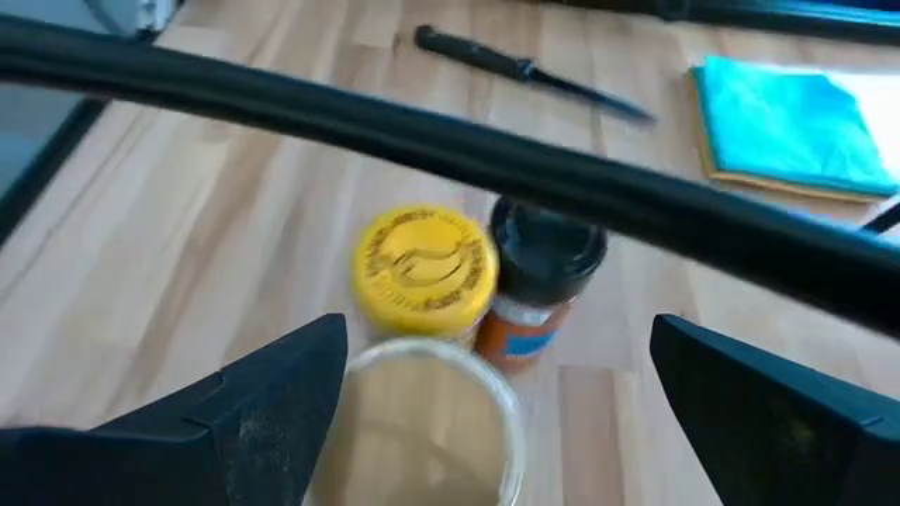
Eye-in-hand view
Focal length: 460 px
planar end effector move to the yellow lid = 2.1 cm left, then 0.3 cm up
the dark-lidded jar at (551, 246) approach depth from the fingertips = 5.8 cm
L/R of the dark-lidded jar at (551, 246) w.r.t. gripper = right
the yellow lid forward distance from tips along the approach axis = 4.6 cm
